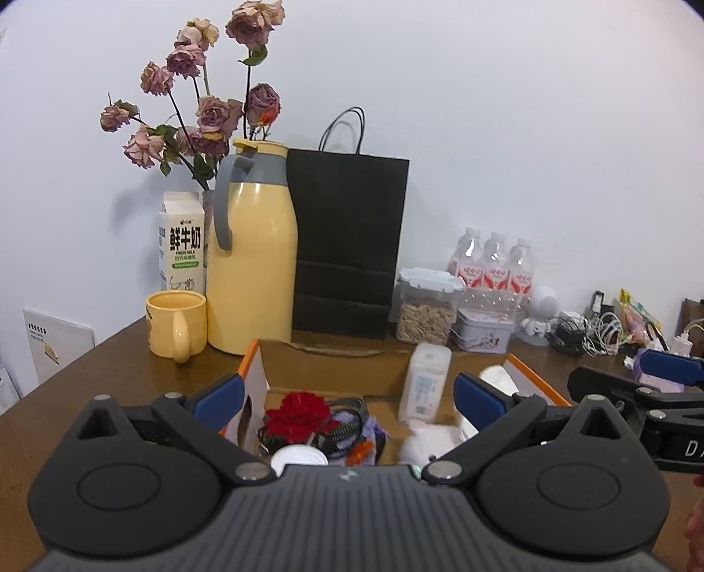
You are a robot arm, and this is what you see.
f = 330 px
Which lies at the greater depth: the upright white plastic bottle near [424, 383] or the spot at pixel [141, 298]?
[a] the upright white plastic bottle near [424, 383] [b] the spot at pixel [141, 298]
[b] the spot at pixel [141, 298]
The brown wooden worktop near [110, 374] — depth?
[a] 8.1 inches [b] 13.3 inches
[b] 13.3 inches
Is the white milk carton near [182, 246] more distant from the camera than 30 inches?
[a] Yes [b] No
[b] No
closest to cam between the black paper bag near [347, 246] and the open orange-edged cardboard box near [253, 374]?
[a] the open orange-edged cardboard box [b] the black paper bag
[a] the open orange-edged cardboard box
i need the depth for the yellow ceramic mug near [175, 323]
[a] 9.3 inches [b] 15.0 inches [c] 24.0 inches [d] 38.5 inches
[b] 15.0 inches
